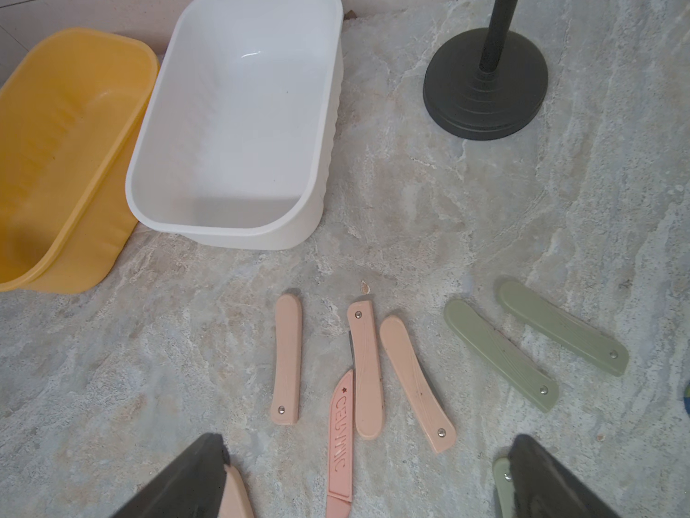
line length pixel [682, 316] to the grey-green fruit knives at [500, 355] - 14.3 centimeters
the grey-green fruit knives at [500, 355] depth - 23.1 centimeters
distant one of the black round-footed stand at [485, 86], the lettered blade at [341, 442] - the black round-footed stand
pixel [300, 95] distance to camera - 36.1 centimeters
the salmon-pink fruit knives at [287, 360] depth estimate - 26.7 centimeters
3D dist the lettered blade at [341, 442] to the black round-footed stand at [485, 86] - 32.3 centimeters
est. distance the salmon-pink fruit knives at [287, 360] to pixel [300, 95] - 26.9 centimeters
